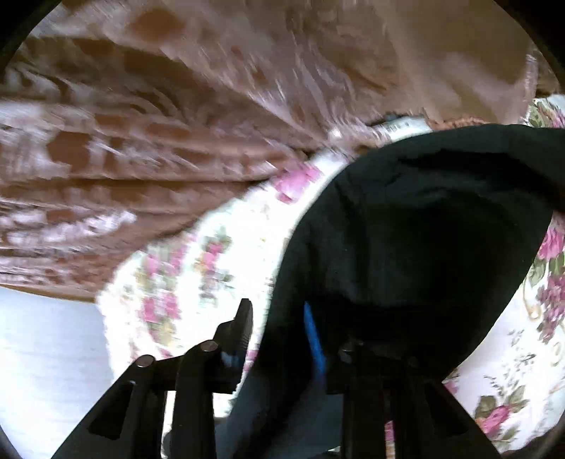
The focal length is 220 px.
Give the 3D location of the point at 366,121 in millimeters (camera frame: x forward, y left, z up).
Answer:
(167, -82, 116)

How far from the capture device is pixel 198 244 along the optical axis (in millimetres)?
296

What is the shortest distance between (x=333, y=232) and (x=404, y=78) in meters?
0.129

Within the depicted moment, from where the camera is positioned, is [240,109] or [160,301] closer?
[240,109]

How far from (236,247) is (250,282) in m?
0.046

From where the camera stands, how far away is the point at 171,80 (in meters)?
0.104

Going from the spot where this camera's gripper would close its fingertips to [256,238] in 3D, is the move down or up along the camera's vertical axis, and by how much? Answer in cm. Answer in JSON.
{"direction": "up", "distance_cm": 4.5}

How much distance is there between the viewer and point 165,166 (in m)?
0.185

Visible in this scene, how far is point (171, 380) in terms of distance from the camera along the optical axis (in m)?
0.061

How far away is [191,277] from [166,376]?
242 millimetres

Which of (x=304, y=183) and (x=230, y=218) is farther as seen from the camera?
(x=230, y=218)

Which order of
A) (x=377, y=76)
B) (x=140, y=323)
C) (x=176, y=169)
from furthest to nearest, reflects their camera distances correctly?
(x=140, y=323), (x=176, y=169), (x=377, y=76)

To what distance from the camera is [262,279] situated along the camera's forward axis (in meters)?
0.211

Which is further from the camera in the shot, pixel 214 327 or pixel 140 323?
pixel 140 323

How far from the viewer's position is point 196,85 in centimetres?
11.4

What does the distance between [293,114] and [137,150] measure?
0.456ft

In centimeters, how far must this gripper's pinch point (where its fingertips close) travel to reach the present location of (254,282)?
9.2

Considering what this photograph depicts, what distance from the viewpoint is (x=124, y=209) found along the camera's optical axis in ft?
0.730

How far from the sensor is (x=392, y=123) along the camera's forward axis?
157mm

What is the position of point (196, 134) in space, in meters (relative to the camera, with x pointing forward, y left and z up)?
(0.161, 0.071, 0.096)

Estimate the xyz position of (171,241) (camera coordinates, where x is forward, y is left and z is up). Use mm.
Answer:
(362, 194, 9)

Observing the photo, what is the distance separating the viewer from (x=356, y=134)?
0.165 metres

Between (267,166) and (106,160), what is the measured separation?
0.169 meters

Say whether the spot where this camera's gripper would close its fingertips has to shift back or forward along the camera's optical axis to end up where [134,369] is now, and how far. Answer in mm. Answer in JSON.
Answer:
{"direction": "back", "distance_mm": 71}

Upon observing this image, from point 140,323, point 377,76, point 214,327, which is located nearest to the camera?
point 377,76

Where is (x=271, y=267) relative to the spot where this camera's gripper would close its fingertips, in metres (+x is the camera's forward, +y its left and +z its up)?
(0.078, 0.008, 0.017)

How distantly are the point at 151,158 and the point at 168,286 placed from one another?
0.780ft
